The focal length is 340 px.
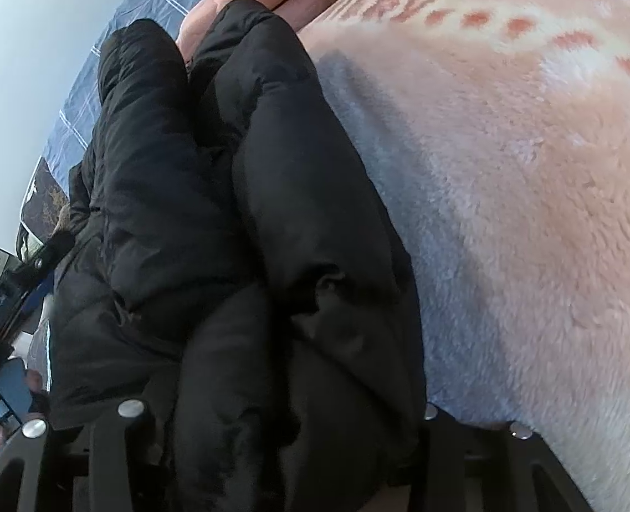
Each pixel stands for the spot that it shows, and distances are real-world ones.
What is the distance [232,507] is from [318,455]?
25 mm

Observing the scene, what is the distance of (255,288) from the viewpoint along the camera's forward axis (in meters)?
0.09

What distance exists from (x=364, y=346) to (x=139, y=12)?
118.9 centimetres

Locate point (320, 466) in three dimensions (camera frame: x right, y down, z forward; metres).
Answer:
(0.002, 0.045, 0.062)

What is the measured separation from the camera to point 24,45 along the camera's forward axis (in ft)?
2.50

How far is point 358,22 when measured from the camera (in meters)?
0.16

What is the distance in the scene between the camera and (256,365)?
3.04 inches

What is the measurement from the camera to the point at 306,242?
8.3 centimetres

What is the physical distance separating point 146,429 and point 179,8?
3.601 ft

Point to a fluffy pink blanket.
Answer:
[555, 216]

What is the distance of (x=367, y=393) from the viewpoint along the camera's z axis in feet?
0.24

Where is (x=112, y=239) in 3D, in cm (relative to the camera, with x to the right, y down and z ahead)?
(-6.6, -0.6, 9.8)

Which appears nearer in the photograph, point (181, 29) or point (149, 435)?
point (149, 435)

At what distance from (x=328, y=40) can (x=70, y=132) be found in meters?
1.26

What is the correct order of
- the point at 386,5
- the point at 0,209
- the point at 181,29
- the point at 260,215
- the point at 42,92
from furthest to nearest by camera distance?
the point at 0,209, the point at 42,92, the point at 181,29, the point at 386,5, the point at 260,215

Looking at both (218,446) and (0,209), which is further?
(0,209)

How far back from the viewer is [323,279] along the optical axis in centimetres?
8.0

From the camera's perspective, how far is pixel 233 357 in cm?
7.9
